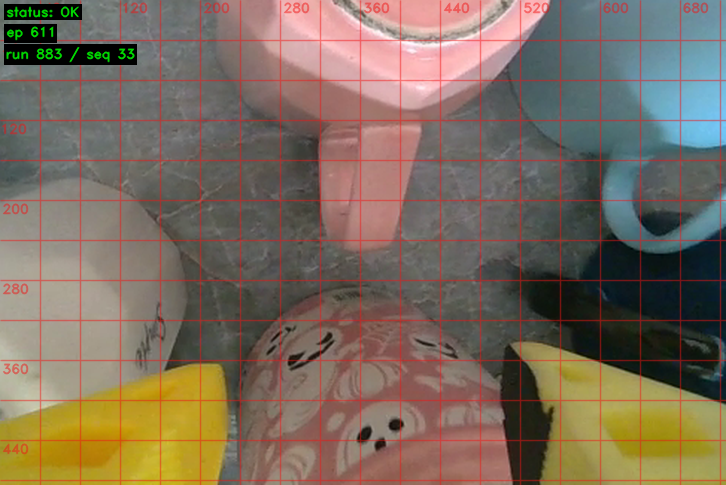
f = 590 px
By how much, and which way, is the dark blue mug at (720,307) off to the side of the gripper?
4.4 inches right.
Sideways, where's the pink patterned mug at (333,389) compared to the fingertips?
0.3 inches left.
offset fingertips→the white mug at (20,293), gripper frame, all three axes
2.6 inches left, 0.1 inches up and 0.7 inches forward.
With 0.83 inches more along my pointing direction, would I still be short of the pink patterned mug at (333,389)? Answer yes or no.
Yes.
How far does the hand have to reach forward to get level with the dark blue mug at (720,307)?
3.0 inches.
